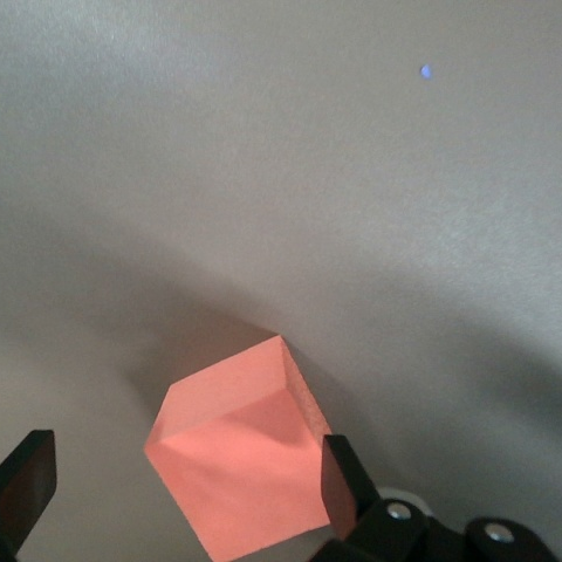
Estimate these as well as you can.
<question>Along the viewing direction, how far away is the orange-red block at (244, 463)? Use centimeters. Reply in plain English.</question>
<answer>The picture puts the orange-red block at (244, 463) at a depth of 17.0 cm.</answer>
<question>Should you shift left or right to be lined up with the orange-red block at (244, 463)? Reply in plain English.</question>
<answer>Relative to the end effector, the orange-red block at (244, 463) falls on the right.</answer>
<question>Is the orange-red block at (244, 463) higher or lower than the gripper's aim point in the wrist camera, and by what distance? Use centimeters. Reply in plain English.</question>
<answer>In the wrist view, the vertical jog that puts the tool tip in line with the orange-red block at (244, 463) is 0.5 cm down.</answer>
